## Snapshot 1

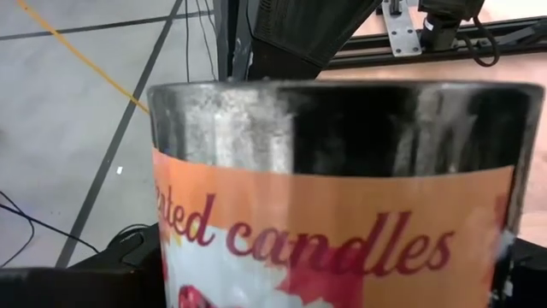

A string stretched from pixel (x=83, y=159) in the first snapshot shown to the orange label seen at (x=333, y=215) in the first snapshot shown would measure 2.10 m.
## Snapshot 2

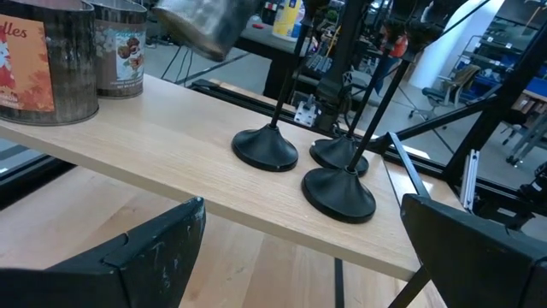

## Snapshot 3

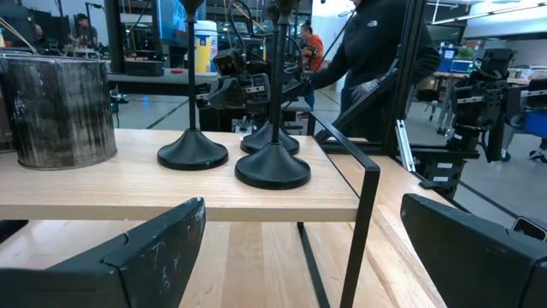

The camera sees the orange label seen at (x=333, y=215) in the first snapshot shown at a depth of 0.04 m.
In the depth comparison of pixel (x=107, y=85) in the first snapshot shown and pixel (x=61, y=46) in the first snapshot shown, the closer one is pixel (x=107, y=85) in the first snapshot shown.
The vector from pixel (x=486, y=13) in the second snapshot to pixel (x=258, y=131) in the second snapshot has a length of 5.63 m.
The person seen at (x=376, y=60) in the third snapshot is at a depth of 0.85 m.
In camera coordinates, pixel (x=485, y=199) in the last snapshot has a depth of 2.30 m.
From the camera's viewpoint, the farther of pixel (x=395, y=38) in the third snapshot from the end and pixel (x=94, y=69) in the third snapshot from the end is pixel (x=94, y=69) in the third snapshot from the end.
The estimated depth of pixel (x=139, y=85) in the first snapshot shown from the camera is 2.01 m.
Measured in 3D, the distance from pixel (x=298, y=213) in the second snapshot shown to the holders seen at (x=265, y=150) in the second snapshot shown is 0.07 m.
